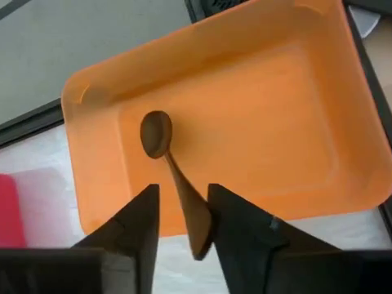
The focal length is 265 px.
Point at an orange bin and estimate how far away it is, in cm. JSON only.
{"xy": [303, 106], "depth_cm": 19.6}
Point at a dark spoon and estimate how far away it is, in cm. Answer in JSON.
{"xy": [158, 134], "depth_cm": 21.7}
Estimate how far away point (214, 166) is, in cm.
21.9
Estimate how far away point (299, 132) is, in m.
0.196
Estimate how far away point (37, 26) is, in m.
1.360
